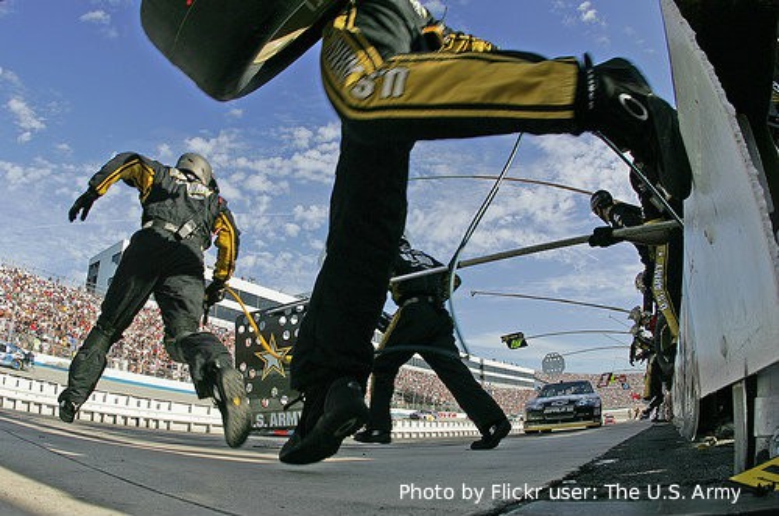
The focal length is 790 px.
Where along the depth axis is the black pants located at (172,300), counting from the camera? 352 cm
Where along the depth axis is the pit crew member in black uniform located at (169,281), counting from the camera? 355 cm
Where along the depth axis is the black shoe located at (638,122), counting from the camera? 149 cm
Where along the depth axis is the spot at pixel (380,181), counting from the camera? 187 cm
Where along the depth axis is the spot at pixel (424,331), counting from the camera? 348 cm
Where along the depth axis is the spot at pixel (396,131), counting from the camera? 154 cm
